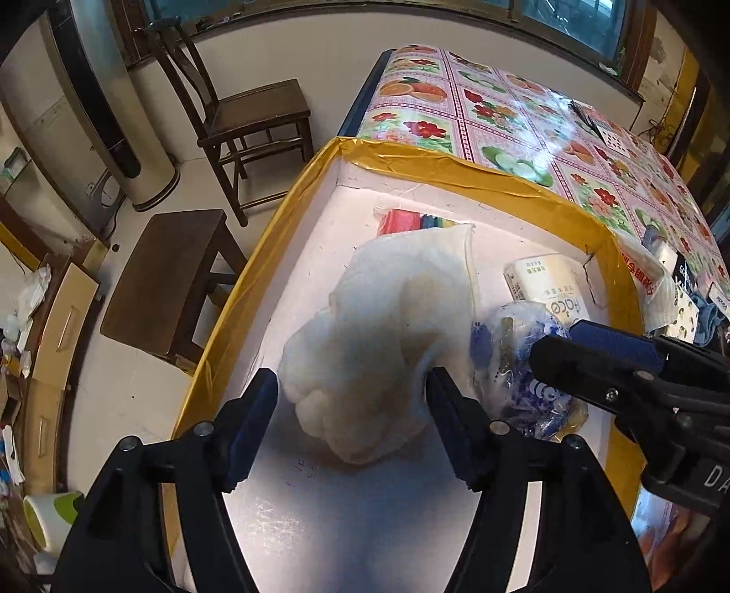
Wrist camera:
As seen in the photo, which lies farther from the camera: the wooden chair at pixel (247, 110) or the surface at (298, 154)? surface at (298, 154)
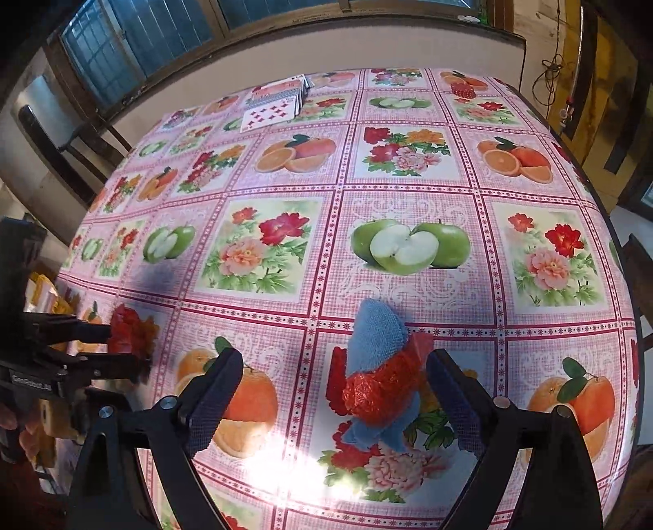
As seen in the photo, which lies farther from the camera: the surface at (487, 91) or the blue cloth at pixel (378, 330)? surface at (487, 91)
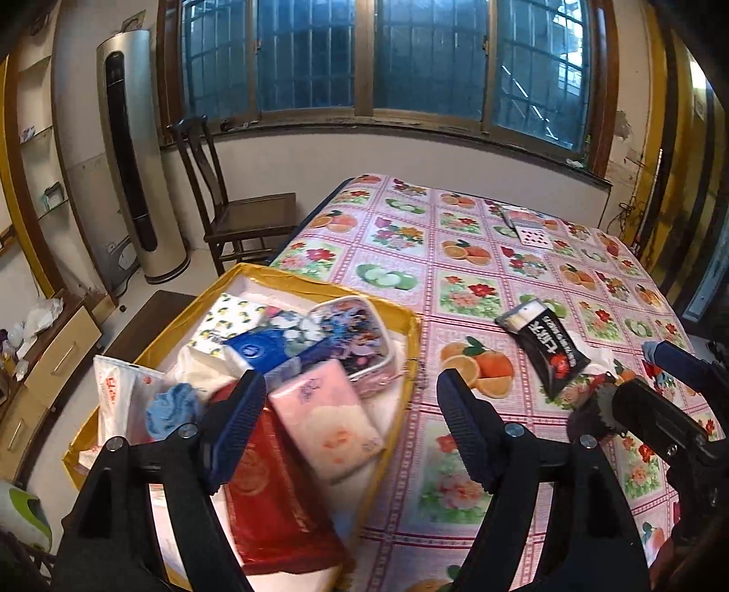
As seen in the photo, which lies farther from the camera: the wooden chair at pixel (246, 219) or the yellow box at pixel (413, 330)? wooden chair
